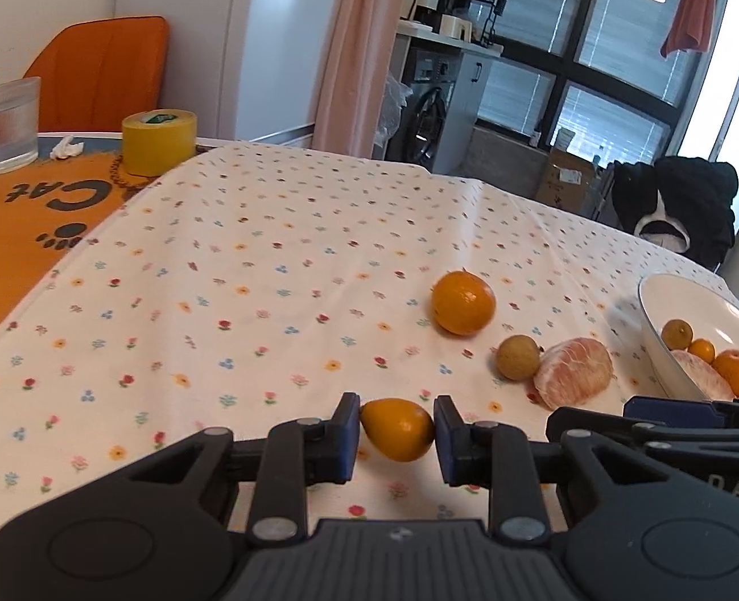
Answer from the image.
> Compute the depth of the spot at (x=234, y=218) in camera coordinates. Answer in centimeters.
31.1 centimeters
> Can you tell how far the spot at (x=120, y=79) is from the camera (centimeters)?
73.3 centimeters
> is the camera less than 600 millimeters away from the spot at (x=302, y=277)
yes
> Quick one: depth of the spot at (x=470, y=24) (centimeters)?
165.5 centimeters
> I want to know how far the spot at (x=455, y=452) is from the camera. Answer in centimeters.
10.3 centimeters
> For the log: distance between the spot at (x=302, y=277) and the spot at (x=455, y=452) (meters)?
0.185 meters
